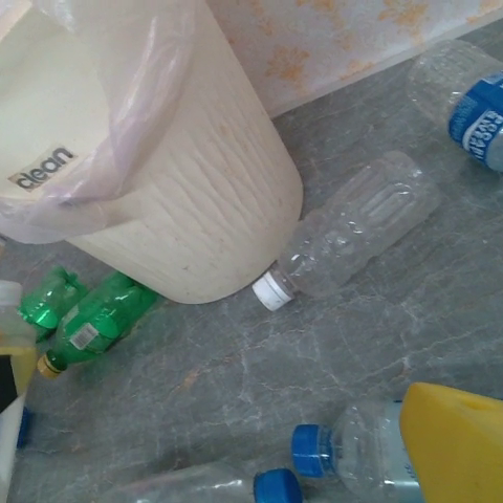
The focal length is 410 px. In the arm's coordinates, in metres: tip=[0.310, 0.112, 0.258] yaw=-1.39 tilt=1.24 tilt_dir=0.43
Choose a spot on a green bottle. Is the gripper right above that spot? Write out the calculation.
Green bottle: pixel (103, 319)
Going straight down, the gripper lands: below the picture
Error right in the picture ~ -0.266 m
Error up in the picture ~ 0.205 m
Picture right, in the arm's axes = (cos(yaw), sin(yaw)) = (cos(-1.39), sin(-1.39)) = (0.180, -0.984)
Picture up, in the arm's axes = (-sin(yaw), cos(yaw)) = (0.984, 0.180)
Move = error right * picture right + error up * picture up = -0.266 * (0.180, -0.984) + 0.205 * (0.984, 0.180) = (0.154, 0.299) m
New position = tip + move = (0.310, 0.112) + (0.154, 0.299) = (0.464, 0.411) m
Distance to move = sqrt(0.154**2 + 0.299**2) = 0.336 m
Lined up (within 0.02 m)? 0.336 >= 0.02, so no
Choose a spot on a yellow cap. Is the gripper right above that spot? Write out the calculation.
Yellow cap: pixel (45, 367)
Going straight down, the gripper lands: below the picture
Error right in the picture ~ -0.358 m
Error up in the picture ~ 0.172 m
Picture right, in the arm's axes = (cos(yaw), sin(yaw)) = (cos(-1.39), sin(-1.39)) = (0.180, -0.984)
Picture up, in the arm's axes = (-sin(yaw), cos(yaw)) = (0.984, 0.180)
Move = error right * picture right + error up * picture up = -0.358 * (0.180, -0.984) + 0.172 * (0.984, 0.180) = (0.105, 0.383) m
New position = tip + move = (0.310, 0.112) + (0.105, 0.383) = (0.415, 0.495) m
Distance to move = sqrt(0.105**2 + 0.383**2) = 0.397 m
Lined up (within 0.02 m)? 0.397 >= 0.02, so no
